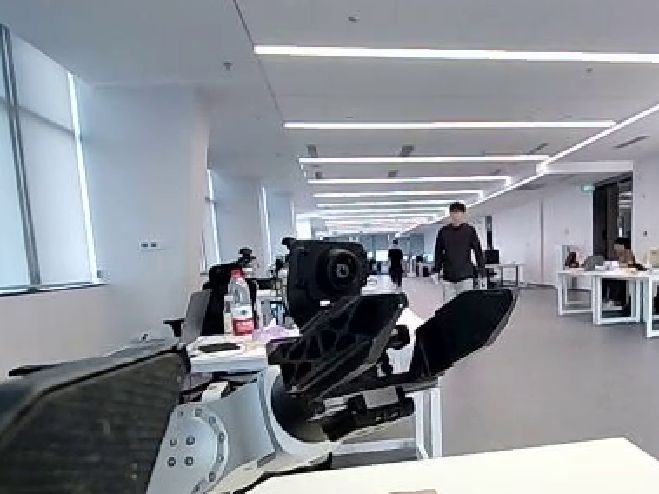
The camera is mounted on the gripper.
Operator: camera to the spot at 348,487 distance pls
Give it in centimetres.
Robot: About 74.1 cm from the camera.
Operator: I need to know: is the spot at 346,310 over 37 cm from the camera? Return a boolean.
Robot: False
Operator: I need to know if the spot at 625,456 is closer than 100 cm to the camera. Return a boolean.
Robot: True
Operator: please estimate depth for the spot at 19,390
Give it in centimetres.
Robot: It's roughly 6.7 cm from the lens.
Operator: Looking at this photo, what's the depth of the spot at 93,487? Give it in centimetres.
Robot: That's 7.2 cm.
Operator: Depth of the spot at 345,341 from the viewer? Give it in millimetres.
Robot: That's 238 mm.
